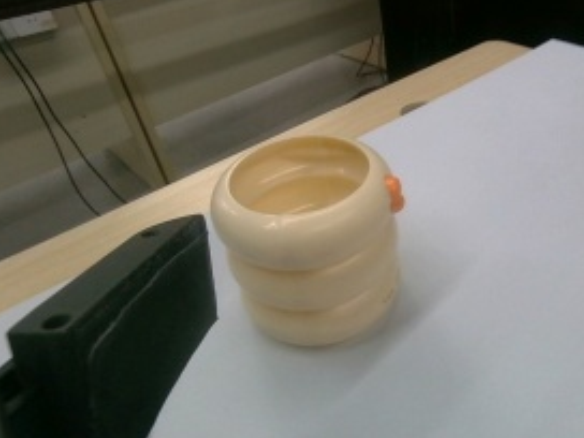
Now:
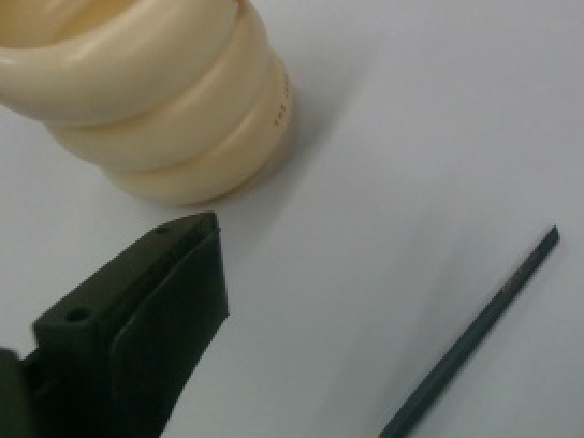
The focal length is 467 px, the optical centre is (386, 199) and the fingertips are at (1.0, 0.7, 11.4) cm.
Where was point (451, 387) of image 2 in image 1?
out of view
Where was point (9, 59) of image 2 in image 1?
[234, 211]
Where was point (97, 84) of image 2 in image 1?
[289, 244]
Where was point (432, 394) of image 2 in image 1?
out of view
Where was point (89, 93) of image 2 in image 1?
[280, 247]
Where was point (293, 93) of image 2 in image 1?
[400, 284]
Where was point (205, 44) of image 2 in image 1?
[364, 237]
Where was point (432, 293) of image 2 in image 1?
out of view
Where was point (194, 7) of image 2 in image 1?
[366, 212]
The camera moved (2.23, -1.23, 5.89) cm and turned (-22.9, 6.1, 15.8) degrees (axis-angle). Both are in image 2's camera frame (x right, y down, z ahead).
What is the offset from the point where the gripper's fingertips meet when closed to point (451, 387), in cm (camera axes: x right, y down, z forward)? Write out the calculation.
Same point in image 1: out of view, so can't triangulate
Depth ~ 17.8 cm
Right of the camera = (x - centre x) * depth / focal length = (451 - 386) * 17.8 / 467 = 2.5 cm
Down from the camera = (y - centre y) * depth / focal length = (387 - 199) * 17.8 / 467 = 7.2 cm
Offset = (right, down, depth) - fingertips = (2.5, 7.2, 17.8) - (1.0, 0.7, 11.4) = (1.5, 6.5, 6.4) cm
Would the fingertips close on that exact spot? no
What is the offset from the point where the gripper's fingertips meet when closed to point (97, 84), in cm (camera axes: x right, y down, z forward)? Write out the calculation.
Same point in image 1: (289, 244)
Lens distortion: small
Corrected for the turn = (289, 244) rotated by (22.9, -6.1, -15.8) degrees = (222, 88)
Parallax in x = 222 - 97 = 125 px
Pixels from centre = 222 - 386 = -164 px
Depth = (focal length * move right - pixels from centre * move ahead) / parallax = (467 * 2.23 - (-164) * 5.89) / 125 = (1041.41 - (-965.96)) / 125 = 2007.37 / 125 = 16.1 cm
Right of the camera = (x - centre x) * depth / focal length = (97 - 386) * 16.1 / 467 = -10.0 cm
Down from the camera = (y - centre y) * depth / focal length = (84 - 199) * 16.1 / 467 = -4.0 cm
Offset = (right, down, depth) - fingertips = (-10.0, -4.0, 16.1) - (1.0, 0.7, 11.4) = (-11.0, -4.7, 4.7) cm
Would the fingertips close on that exact spot? no
